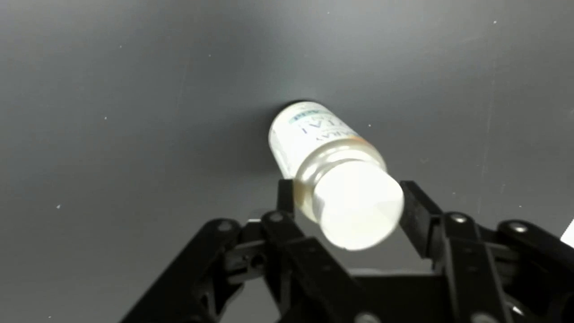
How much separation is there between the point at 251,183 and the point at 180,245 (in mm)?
79

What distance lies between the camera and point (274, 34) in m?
0.214

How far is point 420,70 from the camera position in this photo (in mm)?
245

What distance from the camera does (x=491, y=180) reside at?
1.003 feet

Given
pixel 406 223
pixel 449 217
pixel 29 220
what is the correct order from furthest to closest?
pixel 29 220, pixel 406 223, pixel 449 217

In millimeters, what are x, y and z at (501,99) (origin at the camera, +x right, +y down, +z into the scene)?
(174, -52, 270)

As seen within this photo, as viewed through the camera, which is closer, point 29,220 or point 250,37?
point 250,37

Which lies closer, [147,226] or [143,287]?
[147,226]

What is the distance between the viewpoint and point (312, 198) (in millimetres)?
150

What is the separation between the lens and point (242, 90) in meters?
0.226

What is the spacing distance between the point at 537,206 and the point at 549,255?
11.26 inches

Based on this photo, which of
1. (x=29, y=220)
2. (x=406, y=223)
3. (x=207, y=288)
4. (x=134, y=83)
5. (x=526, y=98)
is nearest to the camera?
(x=207, y=288)

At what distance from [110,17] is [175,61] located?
4.2 centimetres

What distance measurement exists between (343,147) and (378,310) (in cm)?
9.5

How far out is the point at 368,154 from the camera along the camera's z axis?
0.520 ft

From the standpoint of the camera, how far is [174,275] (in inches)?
3.62

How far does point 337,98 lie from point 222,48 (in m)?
0.088

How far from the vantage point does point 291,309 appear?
84 millimetres

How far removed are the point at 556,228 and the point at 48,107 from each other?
47.1cm

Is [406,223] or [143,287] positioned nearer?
[406,223]

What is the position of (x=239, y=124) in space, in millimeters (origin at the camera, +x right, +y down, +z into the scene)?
(-35, -28, 235)

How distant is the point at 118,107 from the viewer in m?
0.215

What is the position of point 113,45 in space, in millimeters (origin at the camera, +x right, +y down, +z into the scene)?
(-106, -71, 199)
